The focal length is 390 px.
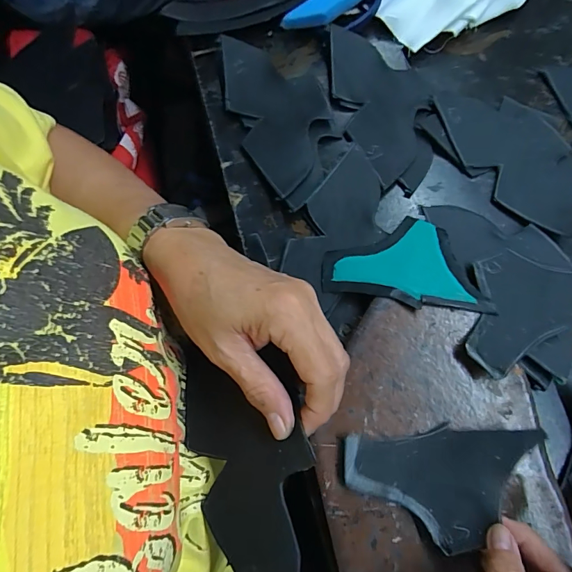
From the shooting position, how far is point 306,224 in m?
0.363

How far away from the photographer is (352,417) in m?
0.293

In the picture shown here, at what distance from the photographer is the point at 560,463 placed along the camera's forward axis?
0.937 feet

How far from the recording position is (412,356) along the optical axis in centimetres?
30.1

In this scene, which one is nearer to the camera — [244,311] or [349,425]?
[244,311]

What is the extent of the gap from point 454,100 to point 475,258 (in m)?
0.160

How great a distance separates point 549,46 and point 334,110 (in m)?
0.229

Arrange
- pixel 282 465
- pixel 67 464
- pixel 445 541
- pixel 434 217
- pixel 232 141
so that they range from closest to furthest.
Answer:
pixel 67 464, pixel 282 465, pixel 445 541, pixel 434 217, pixel 232 141

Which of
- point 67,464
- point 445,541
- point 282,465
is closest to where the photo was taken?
point 67,464

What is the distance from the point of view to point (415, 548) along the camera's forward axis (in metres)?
0.262

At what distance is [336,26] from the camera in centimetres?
40.3

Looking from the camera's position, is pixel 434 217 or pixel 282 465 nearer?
pixel 282 465

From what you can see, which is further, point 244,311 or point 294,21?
point 294,21

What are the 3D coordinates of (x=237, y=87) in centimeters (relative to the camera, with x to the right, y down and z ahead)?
(-4.4, -19.2, 40.0)

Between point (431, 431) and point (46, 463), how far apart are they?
24.4 cm

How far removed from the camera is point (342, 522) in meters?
0.272

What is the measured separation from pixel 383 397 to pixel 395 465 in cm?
5.0

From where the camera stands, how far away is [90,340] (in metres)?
0.200

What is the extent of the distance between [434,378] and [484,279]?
0.096 meters

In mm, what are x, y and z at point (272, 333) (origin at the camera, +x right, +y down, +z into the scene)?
(-6, 26, 208)

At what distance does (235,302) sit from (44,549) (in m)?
0.129

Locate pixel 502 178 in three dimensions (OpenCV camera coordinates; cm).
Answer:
(20.1, -9.8, 34.9)

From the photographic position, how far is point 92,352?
19.9 centimetres
